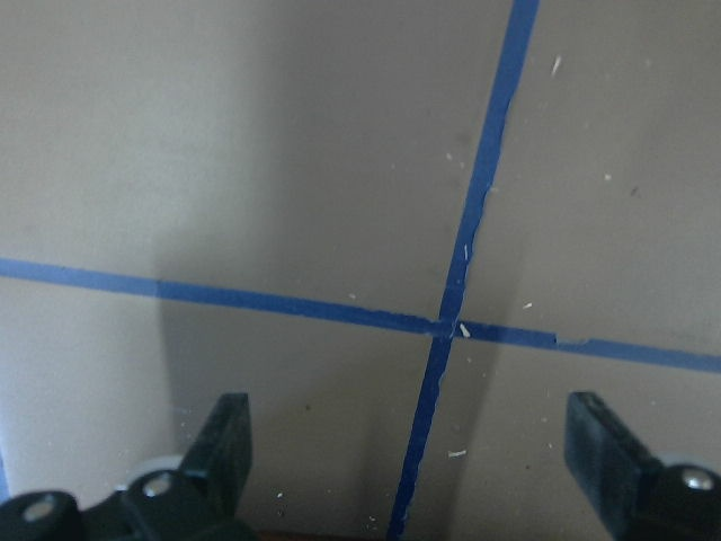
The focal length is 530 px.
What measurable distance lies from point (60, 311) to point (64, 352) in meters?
0.024

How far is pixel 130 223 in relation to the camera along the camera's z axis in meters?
0.242

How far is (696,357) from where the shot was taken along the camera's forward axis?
0.262 m

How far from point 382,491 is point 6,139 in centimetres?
26.0

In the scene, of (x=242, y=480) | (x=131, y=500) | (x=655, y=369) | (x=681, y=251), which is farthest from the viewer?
(x=655, y=369)

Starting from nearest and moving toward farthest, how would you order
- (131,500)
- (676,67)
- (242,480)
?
(131,500)
(242,480)
(676,67)

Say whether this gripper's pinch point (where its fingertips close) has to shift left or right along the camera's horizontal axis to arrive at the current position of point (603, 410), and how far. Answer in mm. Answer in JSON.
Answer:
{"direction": "right", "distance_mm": 45}

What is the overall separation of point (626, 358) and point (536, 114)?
0.435 feet

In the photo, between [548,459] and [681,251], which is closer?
[681,251]

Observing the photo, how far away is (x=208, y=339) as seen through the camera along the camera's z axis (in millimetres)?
267

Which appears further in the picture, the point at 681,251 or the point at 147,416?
the point at 147,416

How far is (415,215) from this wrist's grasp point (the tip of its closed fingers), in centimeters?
10.0

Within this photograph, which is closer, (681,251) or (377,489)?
(681,251)

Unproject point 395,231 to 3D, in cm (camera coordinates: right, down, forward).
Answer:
(1.2, -1.7, 24.0)

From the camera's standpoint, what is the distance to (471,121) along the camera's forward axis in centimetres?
21.9

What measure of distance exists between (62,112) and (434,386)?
0.214 metres

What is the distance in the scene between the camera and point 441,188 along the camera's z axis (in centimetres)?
23.1

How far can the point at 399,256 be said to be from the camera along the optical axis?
9.64 inches

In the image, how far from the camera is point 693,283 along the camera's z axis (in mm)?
246

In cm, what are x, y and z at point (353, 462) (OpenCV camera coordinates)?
(-0.9, 10.9, 29.7)

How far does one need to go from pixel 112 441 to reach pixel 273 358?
11.2 cm

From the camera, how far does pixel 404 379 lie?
27.3cm

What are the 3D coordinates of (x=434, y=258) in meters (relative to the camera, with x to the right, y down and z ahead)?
(0.030, -0.005, 0.245)

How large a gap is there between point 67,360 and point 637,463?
27.1 centimetres

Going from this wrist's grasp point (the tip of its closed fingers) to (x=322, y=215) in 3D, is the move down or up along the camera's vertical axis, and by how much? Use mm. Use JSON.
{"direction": "up", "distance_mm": 63}

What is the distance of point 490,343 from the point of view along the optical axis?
0.262 meters

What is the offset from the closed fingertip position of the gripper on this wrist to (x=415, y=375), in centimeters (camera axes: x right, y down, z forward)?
(1.2, 1.6, 11.2)
